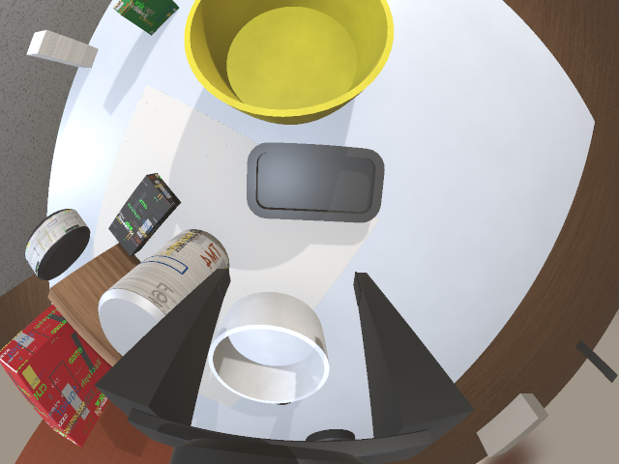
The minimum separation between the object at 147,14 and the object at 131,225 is 145 millimetres.
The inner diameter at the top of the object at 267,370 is 105 millimetres.
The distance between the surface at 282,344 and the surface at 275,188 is 171 millimetres.
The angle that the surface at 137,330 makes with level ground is 0 deg.
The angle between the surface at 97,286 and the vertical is 0 deg.
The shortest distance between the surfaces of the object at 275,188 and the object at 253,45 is 15 millimetres.
